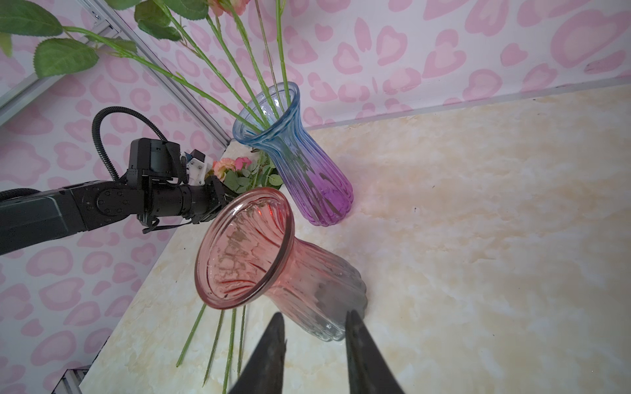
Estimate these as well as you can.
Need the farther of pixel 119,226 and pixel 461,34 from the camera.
pixel 119,226
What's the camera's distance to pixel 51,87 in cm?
50.5
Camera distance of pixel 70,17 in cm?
52.2
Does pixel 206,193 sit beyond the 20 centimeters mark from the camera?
Yes.
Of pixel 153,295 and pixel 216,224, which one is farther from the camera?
pixel 153,295
